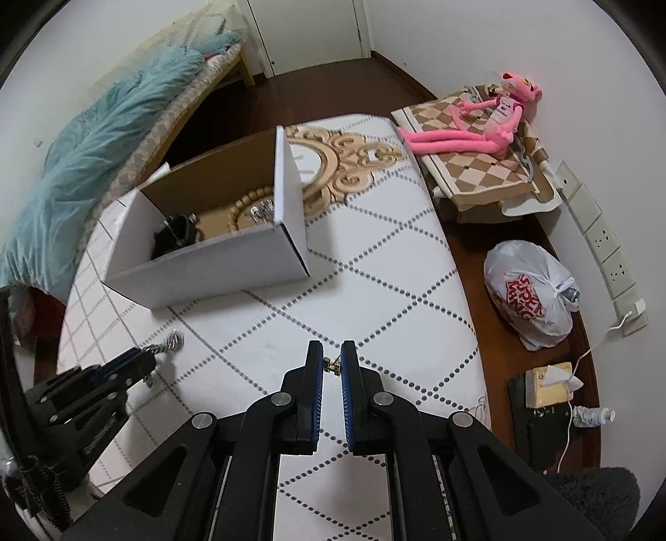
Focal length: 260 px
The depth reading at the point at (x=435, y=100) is 25.7 inches.
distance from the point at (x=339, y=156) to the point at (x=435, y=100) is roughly 27.5 inches
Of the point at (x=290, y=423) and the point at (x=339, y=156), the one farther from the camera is the point at (x=339, y=156).
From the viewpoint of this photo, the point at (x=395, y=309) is 7.2 inches away.
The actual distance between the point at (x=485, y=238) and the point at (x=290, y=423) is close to 31.2 inches.
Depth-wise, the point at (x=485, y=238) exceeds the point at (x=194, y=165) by 18.1 inches.
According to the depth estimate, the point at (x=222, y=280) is 7.5 inches from the camera.
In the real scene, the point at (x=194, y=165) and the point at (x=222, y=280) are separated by 5.0 inches, point to point.
